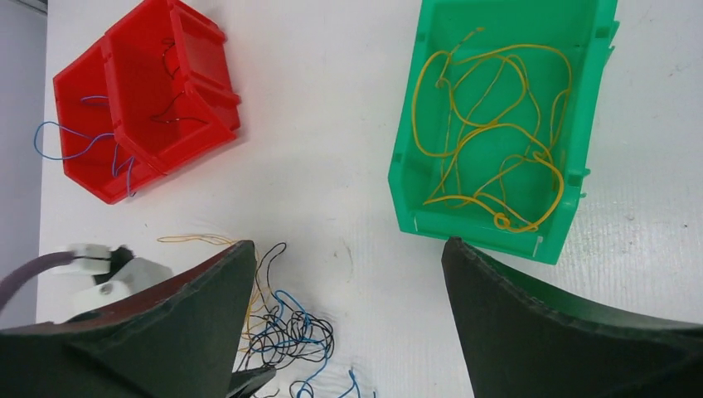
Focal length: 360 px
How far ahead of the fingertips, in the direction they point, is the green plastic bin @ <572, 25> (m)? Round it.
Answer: Approximately 0.17 metres.
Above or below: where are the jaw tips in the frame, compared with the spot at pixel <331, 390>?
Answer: Above.
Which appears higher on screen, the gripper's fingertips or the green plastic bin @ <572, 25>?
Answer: The green plastic bin @ <572, 25>.
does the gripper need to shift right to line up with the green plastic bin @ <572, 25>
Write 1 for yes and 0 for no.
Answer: 1
